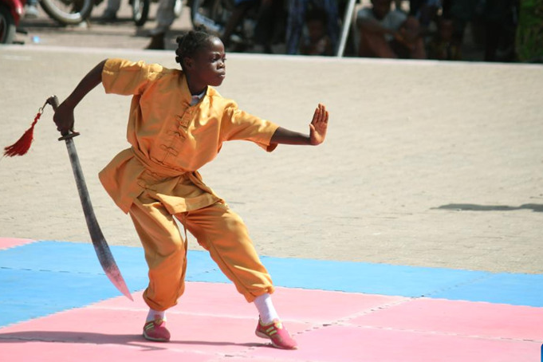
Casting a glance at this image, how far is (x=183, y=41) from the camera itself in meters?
9.93

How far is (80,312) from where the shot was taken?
36.2 feet

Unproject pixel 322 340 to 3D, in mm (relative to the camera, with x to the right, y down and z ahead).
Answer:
(219, 687, 10135)

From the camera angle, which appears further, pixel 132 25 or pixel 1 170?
pixel 132 25

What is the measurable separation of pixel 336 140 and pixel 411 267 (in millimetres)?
7455

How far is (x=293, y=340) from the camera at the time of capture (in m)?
9.88

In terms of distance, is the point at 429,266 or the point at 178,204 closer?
the point at 178,204

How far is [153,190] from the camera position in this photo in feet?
32.4

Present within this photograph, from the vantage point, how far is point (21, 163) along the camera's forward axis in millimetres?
18481

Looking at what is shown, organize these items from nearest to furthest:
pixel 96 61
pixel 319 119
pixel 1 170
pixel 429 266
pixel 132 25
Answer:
pixel 319 119 → pixel 429 266 → pixel 1 170 → pixel 96 61 → pixel 132 25

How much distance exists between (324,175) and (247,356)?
8.31 m

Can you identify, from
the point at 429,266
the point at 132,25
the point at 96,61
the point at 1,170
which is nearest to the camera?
the point at 429,266

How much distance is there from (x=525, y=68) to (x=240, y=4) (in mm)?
4629

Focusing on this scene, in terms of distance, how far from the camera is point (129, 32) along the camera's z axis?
120 feet

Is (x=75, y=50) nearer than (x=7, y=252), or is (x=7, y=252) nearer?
(x=7, y=252)

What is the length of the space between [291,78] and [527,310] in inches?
594

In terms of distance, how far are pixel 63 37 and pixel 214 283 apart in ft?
72.6

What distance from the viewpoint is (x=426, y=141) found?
20376mm

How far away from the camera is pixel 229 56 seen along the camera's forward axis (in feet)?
96.3

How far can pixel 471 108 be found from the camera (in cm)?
2320

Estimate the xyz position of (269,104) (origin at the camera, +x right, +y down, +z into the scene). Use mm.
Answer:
(-23, -745, 23066)

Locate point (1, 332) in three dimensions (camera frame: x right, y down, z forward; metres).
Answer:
(-1.17, 0.66, 10.27)

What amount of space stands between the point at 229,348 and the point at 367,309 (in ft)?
5.10
